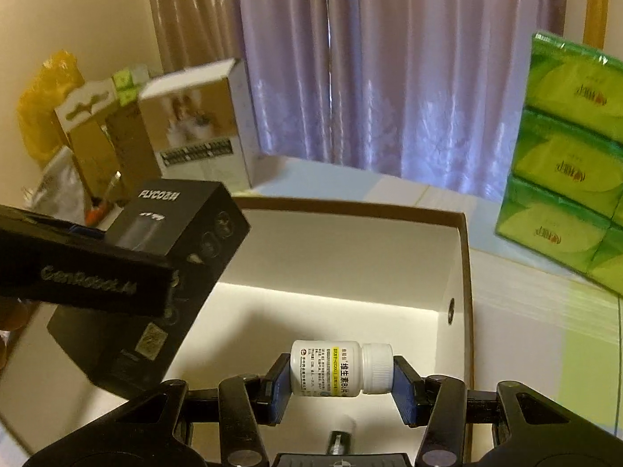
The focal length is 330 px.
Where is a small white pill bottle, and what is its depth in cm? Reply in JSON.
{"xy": [323, 367], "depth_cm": 12.6}
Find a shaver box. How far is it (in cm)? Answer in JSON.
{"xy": [190, 223], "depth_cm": 15.6}
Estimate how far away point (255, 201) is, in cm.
25.4
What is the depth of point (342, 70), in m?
1.092
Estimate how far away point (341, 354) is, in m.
0.129
